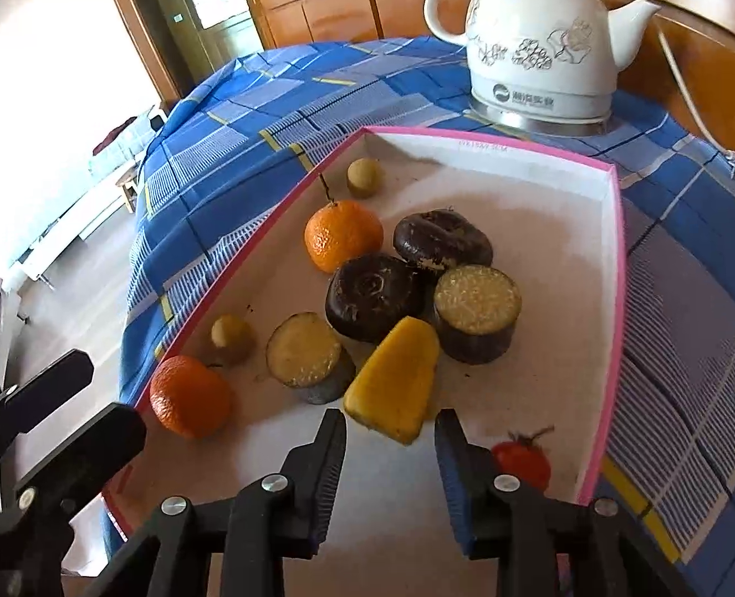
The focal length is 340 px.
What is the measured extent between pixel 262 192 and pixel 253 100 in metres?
0.379

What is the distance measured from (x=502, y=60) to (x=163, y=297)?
1.087 feet

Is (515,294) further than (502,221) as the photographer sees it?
No

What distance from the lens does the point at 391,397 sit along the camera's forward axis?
111 mm

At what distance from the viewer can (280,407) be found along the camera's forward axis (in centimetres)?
15.0

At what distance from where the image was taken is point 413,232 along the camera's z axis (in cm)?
15.2

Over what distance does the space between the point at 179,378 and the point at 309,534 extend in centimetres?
9.9

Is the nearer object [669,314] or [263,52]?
[669,314]

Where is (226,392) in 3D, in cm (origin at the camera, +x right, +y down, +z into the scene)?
(-6.6, 4.2, 14.4)

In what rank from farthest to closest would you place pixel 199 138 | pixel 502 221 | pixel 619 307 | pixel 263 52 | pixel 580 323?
pixel 263 52
pixel 199 138
pixel 502 221
pixel 580 323
pixel 619 307

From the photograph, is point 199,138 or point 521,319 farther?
point 199,138

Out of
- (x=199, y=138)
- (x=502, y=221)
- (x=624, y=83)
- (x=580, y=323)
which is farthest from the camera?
(x=199, y=138)

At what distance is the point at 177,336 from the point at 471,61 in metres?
0.329

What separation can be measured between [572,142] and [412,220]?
19.8cm

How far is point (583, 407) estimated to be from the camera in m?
0.115

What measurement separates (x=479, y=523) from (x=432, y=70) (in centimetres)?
45.6

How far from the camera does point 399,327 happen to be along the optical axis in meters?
0.123

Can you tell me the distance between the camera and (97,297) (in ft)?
4.242

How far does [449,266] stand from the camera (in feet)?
0.466

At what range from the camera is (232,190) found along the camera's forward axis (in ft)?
0.838

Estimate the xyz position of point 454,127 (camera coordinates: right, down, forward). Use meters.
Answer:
(0.075, -0.157, 0.274)

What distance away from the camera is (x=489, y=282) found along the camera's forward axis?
0.431ft

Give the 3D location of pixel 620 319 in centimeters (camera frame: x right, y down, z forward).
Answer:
(10.0, 0.6, 10.8)
